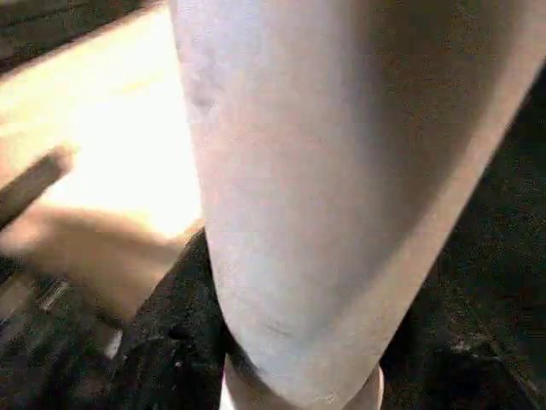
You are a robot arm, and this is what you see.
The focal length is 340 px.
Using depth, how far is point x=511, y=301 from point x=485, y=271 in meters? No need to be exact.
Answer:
0.02
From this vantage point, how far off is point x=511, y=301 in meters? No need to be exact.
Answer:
0.20
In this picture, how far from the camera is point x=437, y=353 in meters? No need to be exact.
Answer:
0.06
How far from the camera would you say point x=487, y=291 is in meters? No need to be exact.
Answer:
0.20
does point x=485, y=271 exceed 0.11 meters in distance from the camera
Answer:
Yep.
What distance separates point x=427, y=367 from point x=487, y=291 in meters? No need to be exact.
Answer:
0.17
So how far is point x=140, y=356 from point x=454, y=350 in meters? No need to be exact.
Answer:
0.06
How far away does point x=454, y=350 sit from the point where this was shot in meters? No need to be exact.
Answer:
0.06
